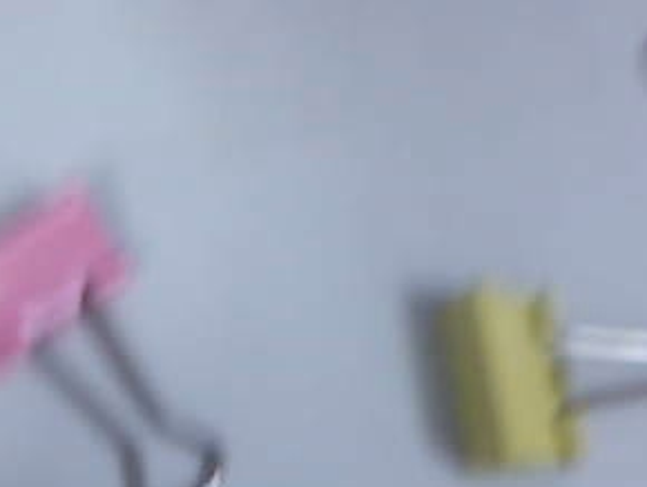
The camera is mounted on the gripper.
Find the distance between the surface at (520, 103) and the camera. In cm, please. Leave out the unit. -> 16.9
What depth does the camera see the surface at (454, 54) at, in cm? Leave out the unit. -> 17.0
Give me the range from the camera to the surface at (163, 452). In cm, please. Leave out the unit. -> 13.8
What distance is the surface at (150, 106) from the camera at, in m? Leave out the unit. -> 0.156
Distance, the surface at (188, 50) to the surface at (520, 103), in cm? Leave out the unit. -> 5.4
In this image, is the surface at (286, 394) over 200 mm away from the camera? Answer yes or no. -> No
